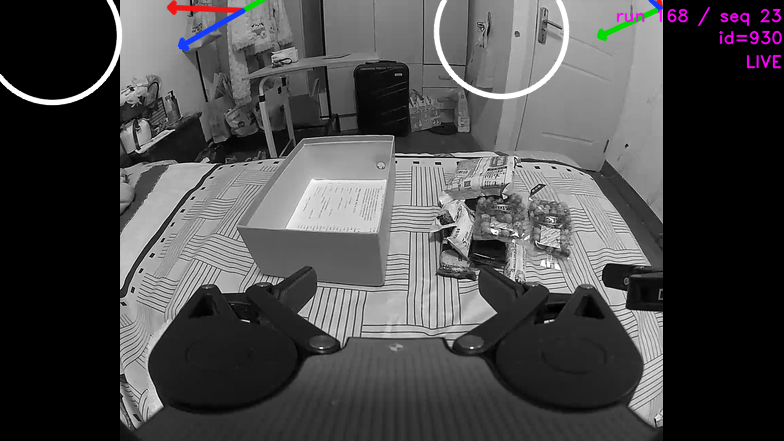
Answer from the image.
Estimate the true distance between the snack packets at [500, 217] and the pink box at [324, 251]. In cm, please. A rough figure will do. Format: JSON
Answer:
{"result_cm": 28}
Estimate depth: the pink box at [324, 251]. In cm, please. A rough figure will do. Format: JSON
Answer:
{"result_cm": 30}
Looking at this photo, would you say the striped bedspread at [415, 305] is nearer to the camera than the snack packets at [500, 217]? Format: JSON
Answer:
{"result": true}
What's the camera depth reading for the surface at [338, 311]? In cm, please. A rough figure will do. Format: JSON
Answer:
{"result_cm": 31}
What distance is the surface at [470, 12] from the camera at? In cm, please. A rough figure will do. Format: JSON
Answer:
{"result_cm": 136}
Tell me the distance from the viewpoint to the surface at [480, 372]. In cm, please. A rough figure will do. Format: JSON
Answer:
{"result_cm": 5}
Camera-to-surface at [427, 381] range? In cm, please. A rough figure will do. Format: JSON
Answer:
{"result_cm": 5}
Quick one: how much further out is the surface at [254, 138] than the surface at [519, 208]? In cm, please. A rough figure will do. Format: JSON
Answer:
{"result_cm": 114}
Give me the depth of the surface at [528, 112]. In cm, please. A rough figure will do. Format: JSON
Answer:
{"result_cm": 125}
